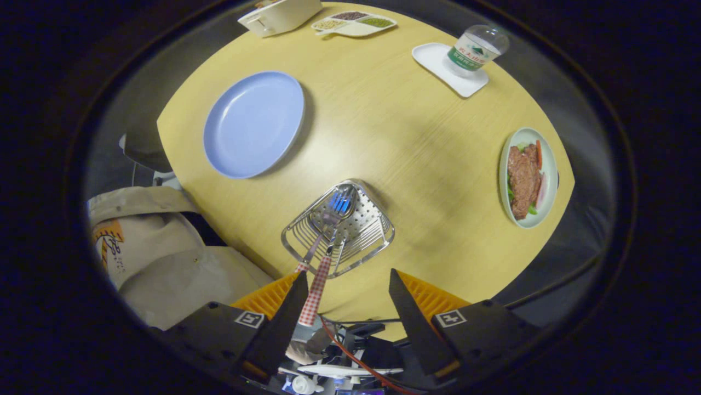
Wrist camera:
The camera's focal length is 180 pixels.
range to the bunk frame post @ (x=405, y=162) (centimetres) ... no bunk frame post visible
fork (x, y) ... (x=328, y=217)
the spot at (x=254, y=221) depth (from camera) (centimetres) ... 29.3
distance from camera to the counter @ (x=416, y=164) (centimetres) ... 24.5
